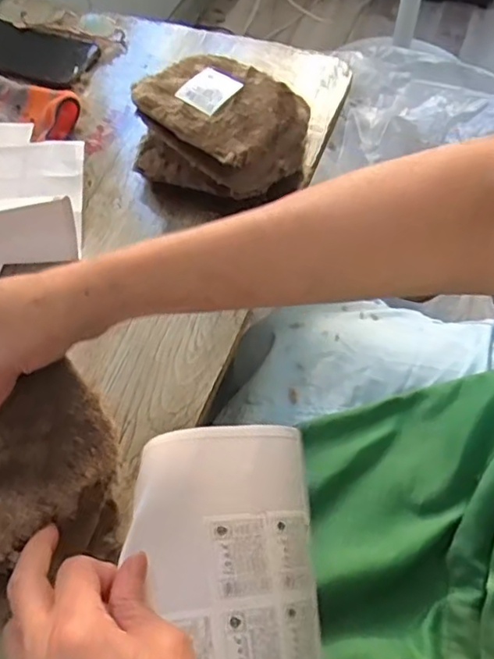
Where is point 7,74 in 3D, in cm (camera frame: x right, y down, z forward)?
(-27.7, -29.4, 65.4)

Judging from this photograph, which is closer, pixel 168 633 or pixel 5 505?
pixel 168 633

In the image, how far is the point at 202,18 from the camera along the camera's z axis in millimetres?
1588

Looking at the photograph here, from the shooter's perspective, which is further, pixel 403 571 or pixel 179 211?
pixel 179 211

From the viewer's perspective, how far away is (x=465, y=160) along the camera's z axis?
305 mm

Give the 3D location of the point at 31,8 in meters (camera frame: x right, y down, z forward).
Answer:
(-0.272, -0.405, 0.712)

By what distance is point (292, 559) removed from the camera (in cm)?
37.2

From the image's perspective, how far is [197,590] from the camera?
0.332m

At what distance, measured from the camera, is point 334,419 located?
1.572 feet

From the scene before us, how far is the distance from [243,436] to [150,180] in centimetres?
26.8

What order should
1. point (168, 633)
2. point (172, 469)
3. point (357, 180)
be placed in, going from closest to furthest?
1. point (168, 633)
2. point (357, 180)
3. point (172, 469)

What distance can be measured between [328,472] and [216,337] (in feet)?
0.422

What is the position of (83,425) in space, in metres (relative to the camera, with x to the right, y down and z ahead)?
(-0.102, 0.059, 0.377)

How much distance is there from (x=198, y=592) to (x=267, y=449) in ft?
0.312

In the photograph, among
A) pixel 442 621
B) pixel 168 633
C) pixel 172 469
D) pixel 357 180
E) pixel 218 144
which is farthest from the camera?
pixel 218 144

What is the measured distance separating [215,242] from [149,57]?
0.449 m

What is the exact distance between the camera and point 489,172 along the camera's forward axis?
0.978 ft

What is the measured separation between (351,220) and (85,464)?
0.691 feet

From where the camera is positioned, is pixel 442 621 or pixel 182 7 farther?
pixel 182 7

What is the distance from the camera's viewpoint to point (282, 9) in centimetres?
158.7

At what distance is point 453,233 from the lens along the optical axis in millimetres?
307

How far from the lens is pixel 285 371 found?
51.6cm

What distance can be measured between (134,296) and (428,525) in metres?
0.264
